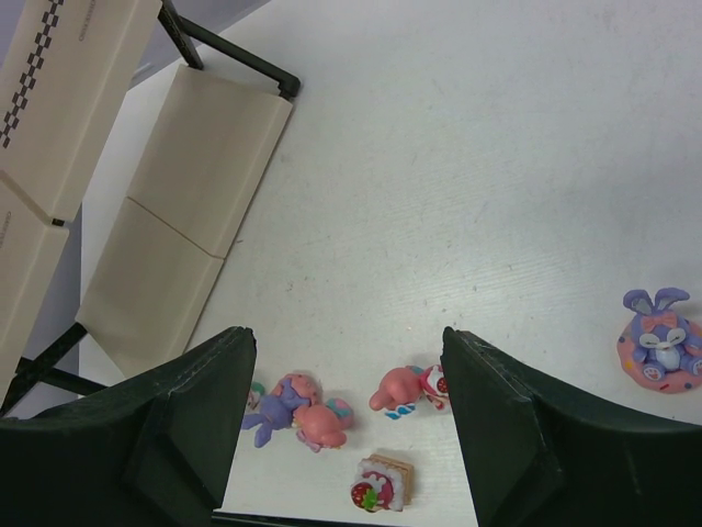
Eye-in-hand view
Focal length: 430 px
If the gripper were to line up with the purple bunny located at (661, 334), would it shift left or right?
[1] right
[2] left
1
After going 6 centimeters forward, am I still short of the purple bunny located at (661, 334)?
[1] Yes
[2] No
1
